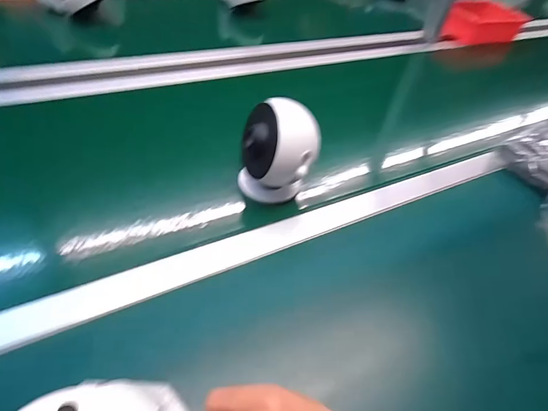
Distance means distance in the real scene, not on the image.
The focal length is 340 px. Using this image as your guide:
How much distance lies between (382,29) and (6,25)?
4.644ft

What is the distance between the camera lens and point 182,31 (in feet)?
3.24

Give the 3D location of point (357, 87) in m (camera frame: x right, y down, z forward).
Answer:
(0.287, -0.404, 1.175)

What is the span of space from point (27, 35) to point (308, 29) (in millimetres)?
1158

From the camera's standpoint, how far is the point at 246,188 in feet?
1.67

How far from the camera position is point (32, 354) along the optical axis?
1.087 feet

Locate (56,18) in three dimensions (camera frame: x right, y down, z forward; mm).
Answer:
(-545, -469, 858)

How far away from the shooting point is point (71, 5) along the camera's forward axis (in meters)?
0.81

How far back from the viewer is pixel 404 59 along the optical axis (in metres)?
1.12

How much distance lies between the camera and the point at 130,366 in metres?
0.41

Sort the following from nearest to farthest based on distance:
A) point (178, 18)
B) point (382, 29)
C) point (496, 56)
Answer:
point (178, 18) < point (496, 56) < point (382, 29)

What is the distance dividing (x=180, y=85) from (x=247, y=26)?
0.953 feet

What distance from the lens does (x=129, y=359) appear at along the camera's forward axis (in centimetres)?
40.5

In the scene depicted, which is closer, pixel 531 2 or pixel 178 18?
pixel 178 18

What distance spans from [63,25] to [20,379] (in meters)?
0.89

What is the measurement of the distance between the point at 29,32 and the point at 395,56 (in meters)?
1.20

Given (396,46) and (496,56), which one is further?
(496,56)

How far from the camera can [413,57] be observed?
1126 millimetres

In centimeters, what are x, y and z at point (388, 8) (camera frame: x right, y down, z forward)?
(47.9, -82.4, 142.9)

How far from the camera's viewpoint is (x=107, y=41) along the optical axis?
88.1 centimetres

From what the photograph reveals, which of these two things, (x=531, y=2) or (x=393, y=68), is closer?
(x=393, y=68)

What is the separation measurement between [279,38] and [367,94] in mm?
738

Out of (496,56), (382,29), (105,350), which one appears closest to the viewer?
(105,350)
